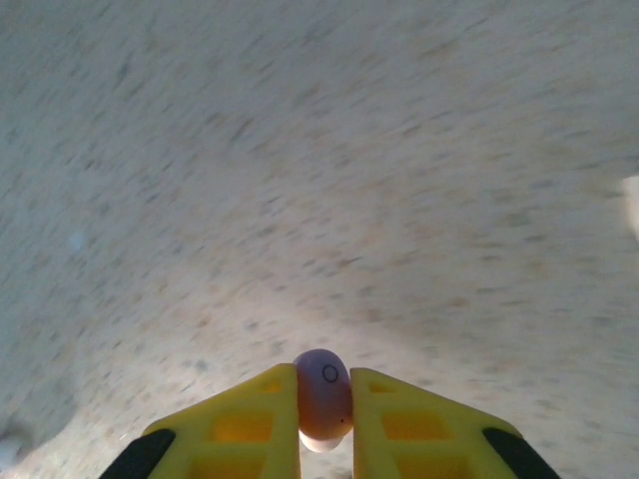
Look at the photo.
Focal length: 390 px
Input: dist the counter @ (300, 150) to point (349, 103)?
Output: about 0.023 m
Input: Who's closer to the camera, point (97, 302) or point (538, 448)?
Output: point (538, 448)
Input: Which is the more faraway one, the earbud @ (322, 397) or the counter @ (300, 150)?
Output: the counter
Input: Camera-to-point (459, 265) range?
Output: about 0.128 m
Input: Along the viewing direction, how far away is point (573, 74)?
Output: about 0.119 m
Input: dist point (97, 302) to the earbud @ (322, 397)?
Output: about 0.115 m
